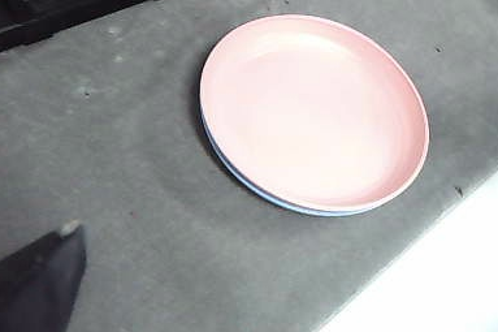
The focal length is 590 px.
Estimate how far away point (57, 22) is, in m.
0.499
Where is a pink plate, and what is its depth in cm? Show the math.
Pixel: (312, 110)
Endpoints: (207, 60), (420, 166)
Apparent size = √((420 - 207)² + (166 - 60)²) = 238 px
True size ≈ 20.2 cm
Depth = focal length · true size / apparent size = 590 · 20.2 / 238 = 50.1 cm
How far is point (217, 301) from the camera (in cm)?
42.2
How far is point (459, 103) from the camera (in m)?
0.588
